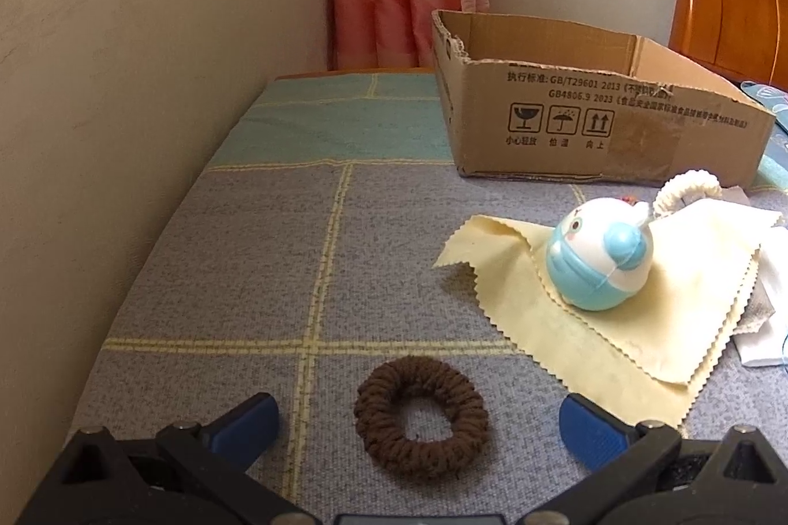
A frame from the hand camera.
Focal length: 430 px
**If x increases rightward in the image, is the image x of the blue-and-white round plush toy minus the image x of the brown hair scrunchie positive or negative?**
positive

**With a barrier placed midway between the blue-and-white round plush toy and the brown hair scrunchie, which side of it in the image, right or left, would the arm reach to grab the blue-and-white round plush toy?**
right

